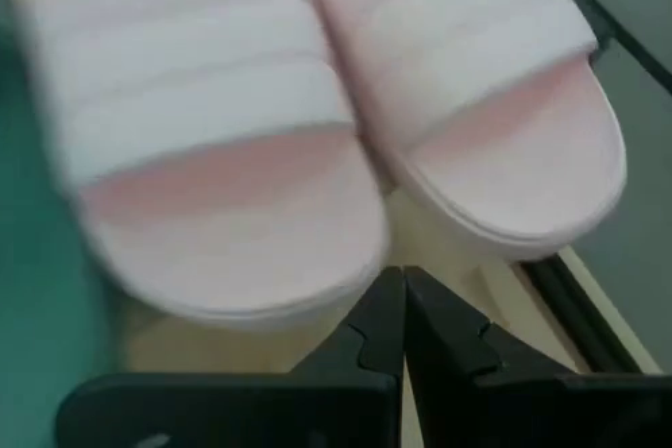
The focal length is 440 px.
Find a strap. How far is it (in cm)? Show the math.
Pixel: (221, 108)
Endpoints: (57, 147), (341, 87)
Apparent size = √((341 - 57)² + (147 - 87)²) = 290 px
Real size ≈ 8.3 cm
Distance = focal length × real size / apparent size = 440 × 8.3 / 290 = 12.6 cm
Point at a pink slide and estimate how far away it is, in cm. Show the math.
Pixel: (219, 182)
Endpoints: (63, 180), (343, 91)
Apparent size = √((343 - 63)² + (180 - 91)²) = 294 px
Real size ≈ 8.4 cm
Distance = focal length × real size / apparent size = 440 × 8.4 / 294 = 12.6 cm
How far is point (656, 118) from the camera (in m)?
1.477
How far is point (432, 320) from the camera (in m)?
0.076
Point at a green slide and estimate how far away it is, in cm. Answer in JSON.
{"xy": [18, 301], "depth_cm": 12.1}
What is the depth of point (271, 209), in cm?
13.6
